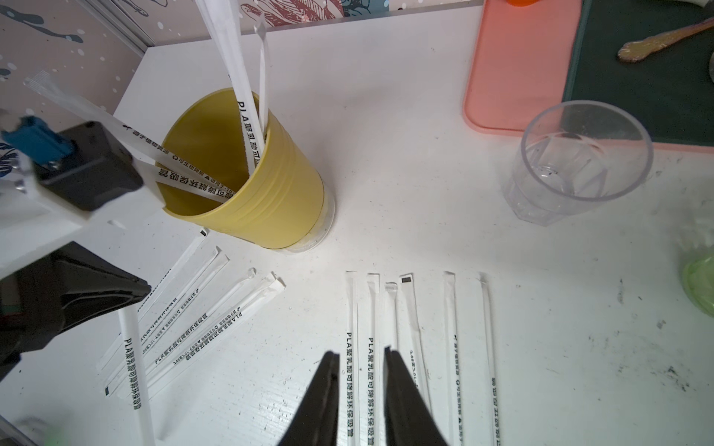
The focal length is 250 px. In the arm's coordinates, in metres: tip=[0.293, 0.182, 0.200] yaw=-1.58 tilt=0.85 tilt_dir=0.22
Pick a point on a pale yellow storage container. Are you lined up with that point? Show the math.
Pale yellow storage container: pixel (266, 193)
Spot straight below the gripper: (404, 336)
Gap right in the image: about -0.092 m
Gap up in the image: about 0.104 m
Image right, in the arm's axes = (cos(yaw), sin(yaw)) = (cos(-1.58), sin(-1.58)) = (-0.009, -1.000)
Image up, in the arm's axes = (-sin(yaw), cos(yaw)) = (1.000, -0.009)
Move = gap right * image right + gap up * image up = -0.092 * (-0.009, -1.000) + 0.104 * (1.000, -0.009) = (0.105, 0.091) m
New position = tip + move = (0.293, 0.182) + (0.105, 0.091) = (0.398, 0.273) m
Distance to move = sqrt(0.105^2 + 0.091^2) = 0.139 m
Lined up (within 0.02 m)? 0.139 >= 0.02, so no
